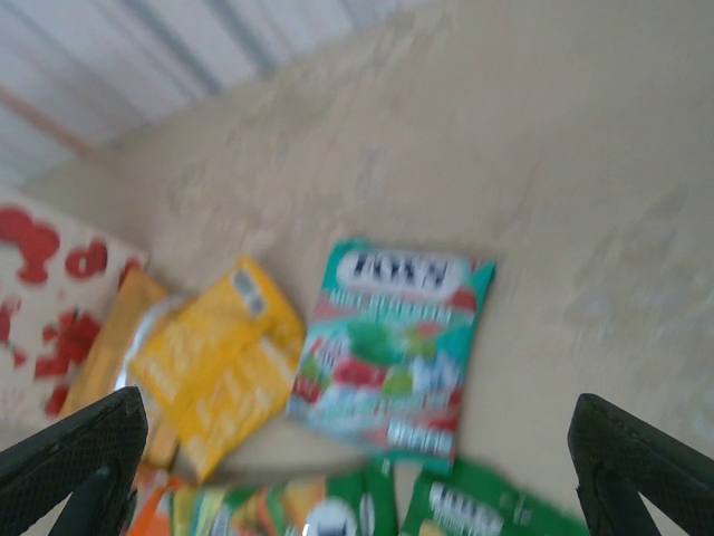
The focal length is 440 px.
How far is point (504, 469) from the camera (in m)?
0.275
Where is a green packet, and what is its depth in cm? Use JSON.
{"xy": [353, 503], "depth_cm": 29.0}
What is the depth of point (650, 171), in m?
0.306
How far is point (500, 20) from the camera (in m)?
0.421
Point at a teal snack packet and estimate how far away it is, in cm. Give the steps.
Location: (383, 369)
Endpoints: (367, 450), (410, 251)
Size in the image = √((410 - 367)² + (450 - 251)²) = 204 px
Real size ≈ 14.5 cm
Distance = focal length · real size / size in the image = 440 · 14.5 / 204 = 31.3 cm
